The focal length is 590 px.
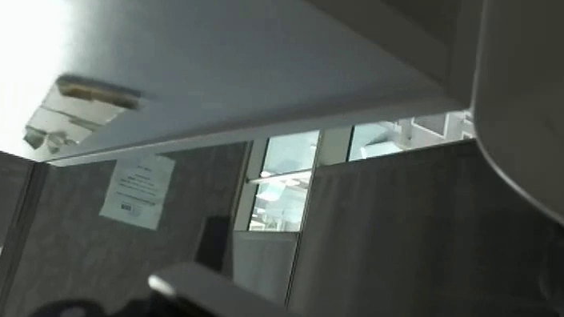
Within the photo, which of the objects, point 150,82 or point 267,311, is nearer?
point 267,311

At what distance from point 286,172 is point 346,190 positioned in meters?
0.691

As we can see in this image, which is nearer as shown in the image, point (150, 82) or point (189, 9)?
point (189, 9)

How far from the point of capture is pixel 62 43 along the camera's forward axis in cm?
15.3

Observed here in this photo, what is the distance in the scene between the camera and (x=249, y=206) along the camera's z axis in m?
3.576

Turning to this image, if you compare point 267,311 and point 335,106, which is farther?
point 335,106

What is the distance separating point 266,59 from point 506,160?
0.058 m

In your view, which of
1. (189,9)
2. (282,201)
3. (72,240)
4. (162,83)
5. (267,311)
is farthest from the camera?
(282,201)

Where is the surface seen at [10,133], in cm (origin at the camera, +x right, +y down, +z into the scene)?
(-13.3, -1.2, 28.7)

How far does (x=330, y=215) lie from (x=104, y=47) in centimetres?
270.5

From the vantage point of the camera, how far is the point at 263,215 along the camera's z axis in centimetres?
345.6

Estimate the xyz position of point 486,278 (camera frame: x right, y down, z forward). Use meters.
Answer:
(0.687, 0.402, 1.972)

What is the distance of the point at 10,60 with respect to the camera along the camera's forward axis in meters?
0.176

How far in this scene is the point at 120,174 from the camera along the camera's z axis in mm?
2240

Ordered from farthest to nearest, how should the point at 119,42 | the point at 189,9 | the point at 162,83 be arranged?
the point at 162,83, the point at 119,42, the point at 189,9

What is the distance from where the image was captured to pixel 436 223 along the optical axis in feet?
7.383

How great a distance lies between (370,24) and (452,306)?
6.831 ft

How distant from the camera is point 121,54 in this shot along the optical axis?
0.152m

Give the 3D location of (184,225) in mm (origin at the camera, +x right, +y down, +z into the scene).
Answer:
(-394, 269, 2360)

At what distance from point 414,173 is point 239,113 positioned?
235.1 cm

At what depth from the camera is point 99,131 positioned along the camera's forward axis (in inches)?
9.68

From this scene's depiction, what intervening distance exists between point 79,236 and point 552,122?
2196mm

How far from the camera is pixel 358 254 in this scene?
2555 mm
